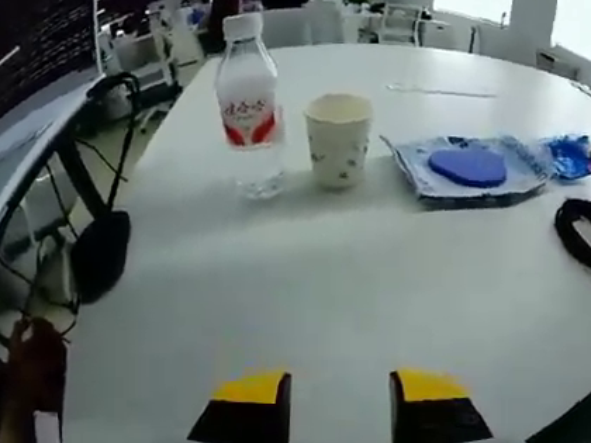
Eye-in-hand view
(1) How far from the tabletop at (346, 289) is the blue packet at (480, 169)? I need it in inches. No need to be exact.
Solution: 9
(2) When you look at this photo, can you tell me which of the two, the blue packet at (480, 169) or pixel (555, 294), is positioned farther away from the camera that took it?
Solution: blue packet at (480, 169)
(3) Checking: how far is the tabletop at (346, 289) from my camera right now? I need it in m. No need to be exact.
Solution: 0.21
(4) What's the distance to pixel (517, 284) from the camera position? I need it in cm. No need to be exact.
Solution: 19
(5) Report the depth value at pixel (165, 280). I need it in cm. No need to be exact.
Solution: 23
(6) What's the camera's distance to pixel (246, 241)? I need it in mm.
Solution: 257
